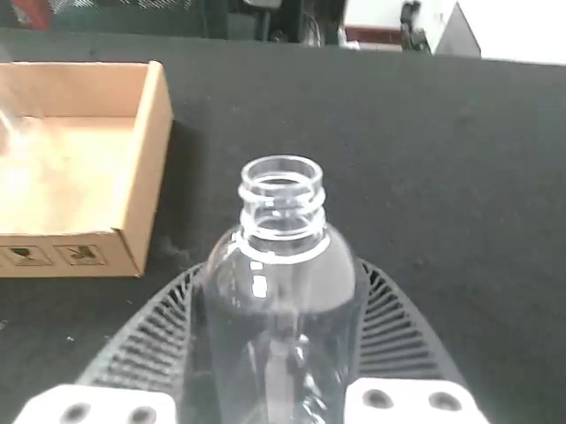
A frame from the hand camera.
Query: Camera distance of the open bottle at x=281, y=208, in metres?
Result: 0.099m.
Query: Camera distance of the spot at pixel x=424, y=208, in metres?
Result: 0.274m.
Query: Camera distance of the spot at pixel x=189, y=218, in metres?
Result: 0.270m.
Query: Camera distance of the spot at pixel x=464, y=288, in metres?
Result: 0.241m.
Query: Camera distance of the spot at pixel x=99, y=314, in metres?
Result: 0.234m.
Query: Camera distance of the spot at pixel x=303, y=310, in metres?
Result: 0.099m.
